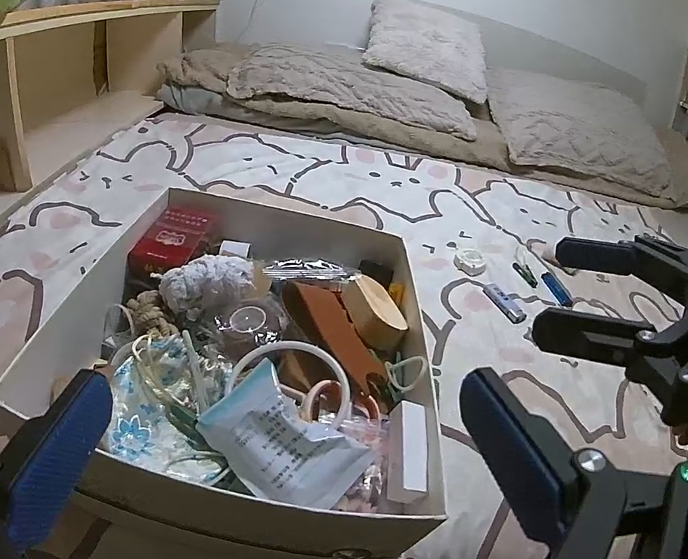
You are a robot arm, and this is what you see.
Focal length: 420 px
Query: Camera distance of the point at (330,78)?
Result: 990 mm
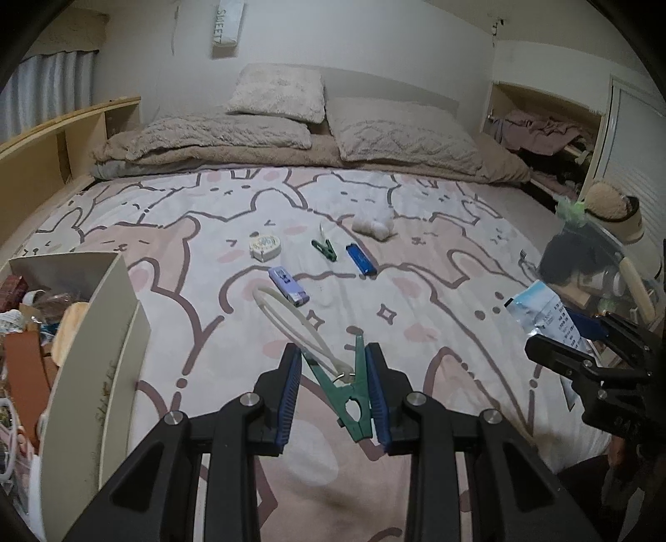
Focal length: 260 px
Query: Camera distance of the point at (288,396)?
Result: 86 mm
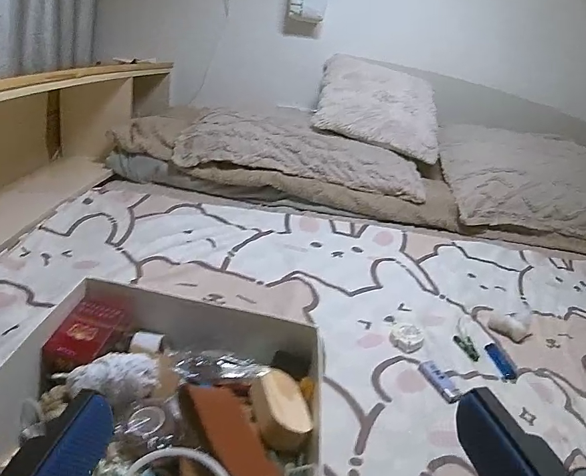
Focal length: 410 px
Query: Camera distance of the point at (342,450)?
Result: 393 mm
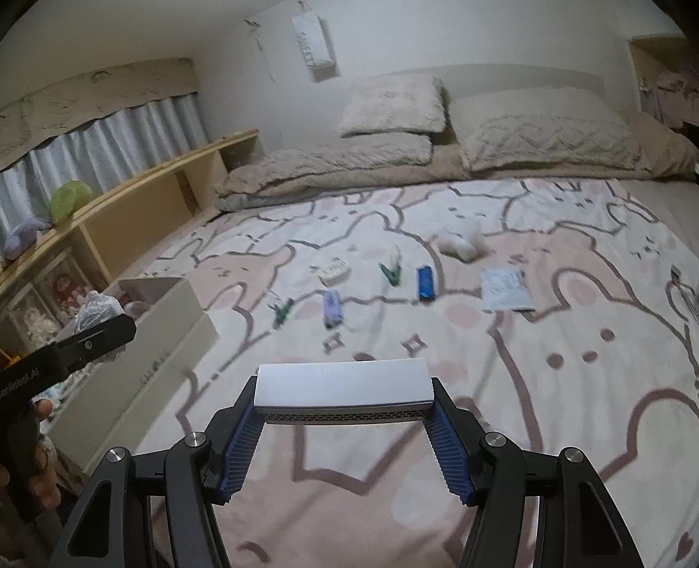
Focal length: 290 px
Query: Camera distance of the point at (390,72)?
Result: 1017 mm
